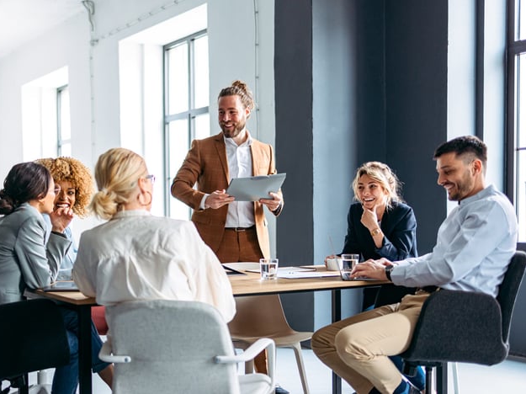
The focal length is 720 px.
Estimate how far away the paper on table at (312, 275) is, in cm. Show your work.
Endpoints: (277, 274), (339, 274)
Actual size ≈ 25.8 cm
Size in pixels = 339 - 277 = 62 px
Distance = focal length * actual size / size in pixels = 720 * 25.8 / 62 = 299.6 cm
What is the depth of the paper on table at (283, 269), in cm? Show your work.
Endpoints: (246, 267), (313, 271)
Actual size ≈ 30.1 cm
Size in pixels = sqrt((313 - 246)^2 + (271 - 267)^2) = 67 px
Distance = focal length * actual size / size in pixels = 720 * 30.1 / 67 = 323.5 cm
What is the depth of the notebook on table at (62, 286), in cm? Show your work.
Endpoints: (41, 289), (79, 289)
Actual size ≈ 13.7 cm
Size in pixels = 79 - 41 = 38 px
Distance = focal length * actual size / size in pixels = 720 * 13.7 / 38 = 259.6 cm
